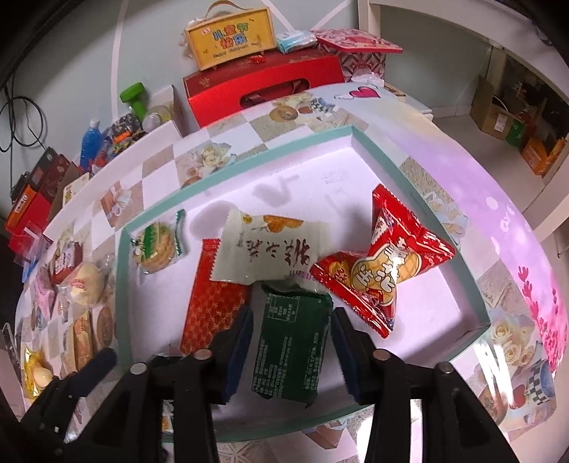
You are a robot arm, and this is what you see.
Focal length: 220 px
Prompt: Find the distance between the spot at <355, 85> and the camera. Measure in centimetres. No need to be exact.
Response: 33

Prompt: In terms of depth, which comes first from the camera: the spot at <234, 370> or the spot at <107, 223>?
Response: spot at <234, 370>

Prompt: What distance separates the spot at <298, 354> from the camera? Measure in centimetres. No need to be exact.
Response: 12

